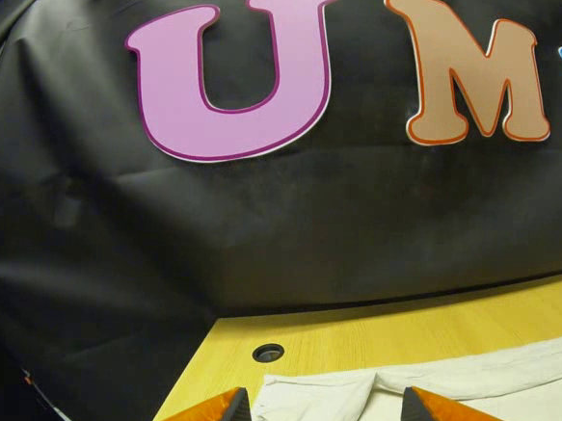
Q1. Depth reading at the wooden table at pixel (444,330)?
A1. 40.3 centimetres.

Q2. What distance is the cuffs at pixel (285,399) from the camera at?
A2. 31.7 centimetres.

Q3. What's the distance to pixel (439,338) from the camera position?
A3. 38.7 centimetres.

